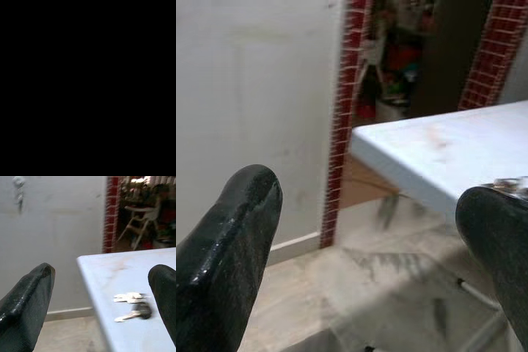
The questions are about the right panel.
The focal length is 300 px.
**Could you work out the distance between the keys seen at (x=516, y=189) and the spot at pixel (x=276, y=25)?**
I'd say 69.8 cm.

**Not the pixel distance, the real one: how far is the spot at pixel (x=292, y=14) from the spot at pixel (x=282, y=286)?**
Roughly 86.4 cm in a straight line.

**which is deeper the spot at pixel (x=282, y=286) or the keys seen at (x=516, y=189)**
It would be the spot at pixel (x=282, y=286).

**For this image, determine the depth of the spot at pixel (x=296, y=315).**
96.7 cm from the camera.

